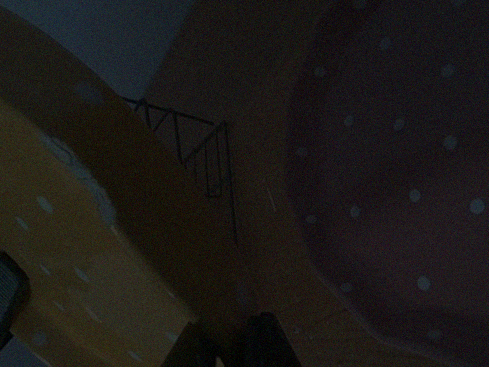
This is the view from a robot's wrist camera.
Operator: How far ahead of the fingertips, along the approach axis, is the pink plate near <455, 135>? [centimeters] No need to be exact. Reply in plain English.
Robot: To be level with the pink plate near <455, 135>, the gripper must still advance 11 cm.
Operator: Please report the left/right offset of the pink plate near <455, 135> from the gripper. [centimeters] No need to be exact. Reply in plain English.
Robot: The side offset from the fingertips to the pink plate near <455, 135> works out to 10 cm to the right.
